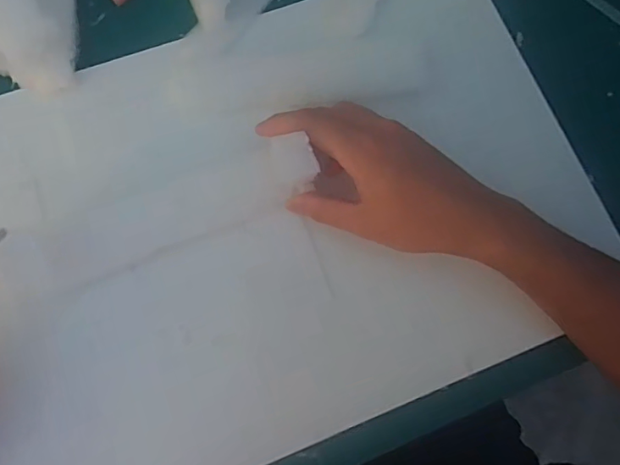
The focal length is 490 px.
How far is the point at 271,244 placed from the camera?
0.35 meters

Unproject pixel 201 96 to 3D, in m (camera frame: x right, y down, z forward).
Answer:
(-0.081, -0.101, 0.346)

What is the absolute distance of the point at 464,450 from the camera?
51.0 centimetres

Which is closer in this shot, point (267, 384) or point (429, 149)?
point (429, 149)

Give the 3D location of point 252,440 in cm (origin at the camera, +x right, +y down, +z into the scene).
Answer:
(-3.8, 12.9, 33.4)

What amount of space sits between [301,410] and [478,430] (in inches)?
9.96

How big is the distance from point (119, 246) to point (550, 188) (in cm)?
32.8

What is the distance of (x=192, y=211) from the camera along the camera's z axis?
0.34m

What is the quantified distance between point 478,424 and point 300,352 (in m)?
0.26

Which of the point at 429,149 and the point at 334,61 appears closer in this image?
the point at 429,149

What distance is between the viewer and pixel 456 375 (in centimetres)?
35.2

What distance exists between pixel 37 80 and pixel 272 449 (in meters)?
0.30

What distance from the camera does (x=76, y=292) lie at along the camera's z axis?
0.33 metres

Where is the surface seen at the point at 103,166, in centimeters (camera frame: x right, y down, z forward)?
(-14.8, -4.8, 33.9)

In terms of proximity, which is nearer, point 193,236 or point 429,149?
point 429,149

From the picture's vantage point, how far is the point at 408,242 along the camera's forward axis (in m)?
0.31

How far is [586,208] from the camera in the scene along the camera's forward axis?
0.38 m

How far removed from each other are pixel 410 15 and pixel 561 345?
25.7 centimetres

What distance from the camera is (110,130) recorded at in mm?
339

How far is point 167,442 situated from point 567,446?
1.14 m

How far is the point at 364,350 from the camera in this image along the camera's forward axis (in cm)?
35.0
